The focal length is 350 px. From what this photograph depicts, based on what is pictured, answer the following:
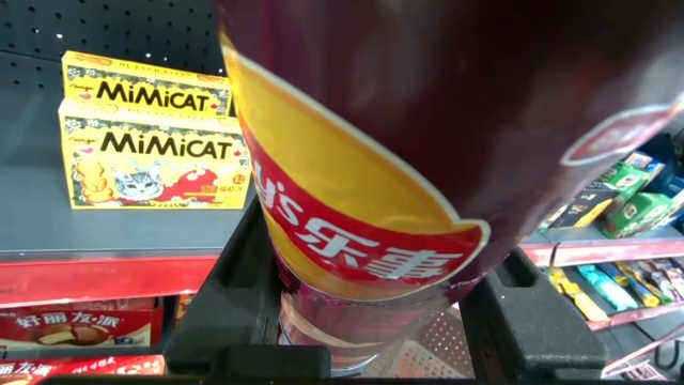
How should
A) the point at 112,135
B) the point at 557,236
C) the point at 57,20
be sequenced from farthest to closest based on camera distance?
the point at 557,236
the point at 57,20
the point at 112,135

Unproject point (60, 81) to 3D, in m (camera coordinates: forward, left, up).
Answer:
(0.446, 0.354, 0.136)

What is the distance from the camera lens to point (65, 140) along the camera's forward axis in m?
0.297

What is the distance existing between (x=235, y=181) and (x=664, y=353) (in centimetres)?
166.7

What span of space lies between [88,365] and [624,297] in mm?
1331

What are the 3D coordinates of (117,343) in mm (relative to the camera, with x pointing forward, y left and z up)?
(515, 327, -229)

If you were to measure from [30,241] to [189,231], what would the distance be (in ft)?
0.411

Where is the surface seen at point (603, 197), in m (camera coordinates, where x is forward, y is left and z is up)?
(0.627, -0.475, -0.016)

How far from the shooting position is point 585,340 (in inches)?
2.88

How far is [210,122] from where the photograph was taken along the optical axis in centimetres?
33.9

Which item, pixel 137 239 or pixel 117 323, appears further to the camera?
pixel 117 323

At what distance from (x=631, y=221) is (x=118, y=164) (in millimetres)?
824

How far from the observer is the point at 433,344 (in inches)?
18.90

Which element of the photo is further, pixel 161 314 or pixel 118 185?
pixel 161 314

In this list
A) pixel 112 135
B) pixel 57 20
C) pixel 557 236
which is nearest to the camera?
pixel 112 135

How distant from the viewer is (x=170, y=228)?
35.6 centimetres

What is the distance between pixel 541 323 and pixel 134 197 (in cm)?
37.0

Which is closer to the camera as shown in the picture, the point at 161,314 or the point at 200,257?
the point at 200,257

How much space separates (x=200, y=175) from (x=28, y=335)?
0.373 metres

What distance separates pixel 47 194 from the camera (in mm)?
340

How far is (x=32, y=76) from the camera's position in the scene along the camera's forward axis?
43.4cm

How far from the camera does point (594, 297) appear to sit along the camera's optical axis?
3.368 feet

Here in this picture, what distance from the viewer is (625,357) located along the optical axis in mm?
1131
